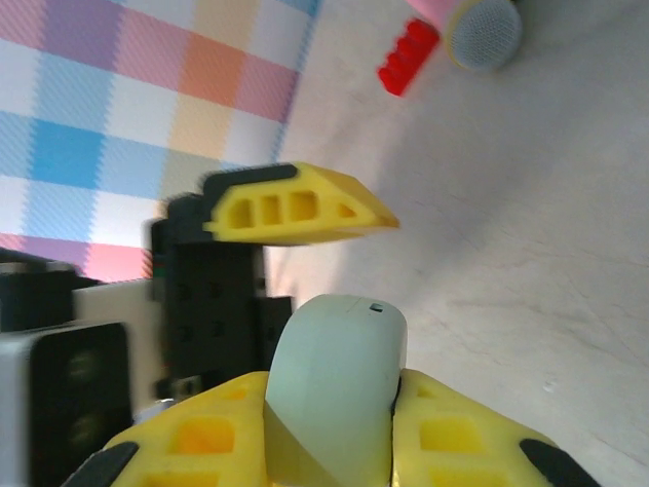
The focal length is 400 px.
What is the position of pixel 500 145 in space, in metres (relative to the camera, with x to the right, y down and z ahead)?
(0.132, -0.074, 0.303)

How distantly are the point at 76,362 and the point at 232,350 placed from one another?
70mm

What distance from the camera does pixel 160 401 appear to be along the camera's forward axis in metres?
0.160

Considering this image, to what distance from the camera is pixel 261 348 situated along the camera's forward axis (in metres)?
0.185

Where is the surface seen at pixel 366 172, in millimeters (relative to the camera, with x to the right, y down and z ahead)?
(46, -79, 447)

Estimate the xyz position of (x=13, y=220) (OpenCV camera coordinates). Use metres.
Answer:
(-0.451, -0.034, 0.576)

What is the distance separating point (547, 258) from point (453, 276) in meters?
0.078

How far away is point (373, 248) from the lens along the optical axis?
0.420 meters

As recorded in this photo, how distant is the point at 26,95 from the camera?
529 millimetres

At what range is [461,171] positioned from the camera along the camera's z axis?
33.2 centimetres

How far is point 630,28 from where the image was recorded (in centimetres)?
23.7

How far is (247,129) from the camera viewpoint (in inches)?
26.67

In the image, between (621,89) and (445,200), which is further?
(445,200)

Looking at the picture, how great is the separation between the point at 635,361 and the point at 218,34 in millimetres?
632

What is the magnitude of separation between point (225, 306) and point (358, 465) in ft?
0.361

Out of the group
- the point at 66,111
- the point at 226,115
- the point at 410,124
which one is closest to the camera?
the point at 410,124

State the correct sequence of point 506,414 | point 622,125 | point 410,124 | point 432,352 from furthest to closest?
point 410,124 → point 432,352 → point 506,414 → point 622,125

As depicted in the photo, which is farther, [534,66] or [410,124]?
[410,124]

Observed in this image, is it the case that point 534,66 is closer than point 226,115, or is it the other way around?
point 534,66

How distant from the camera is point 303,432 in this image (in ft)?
0.254

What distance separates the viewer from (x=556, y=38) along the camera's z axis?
276 mm

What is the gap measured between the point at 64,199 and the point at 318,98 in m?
0.406

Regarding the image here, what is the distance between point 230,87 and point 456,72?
404mm
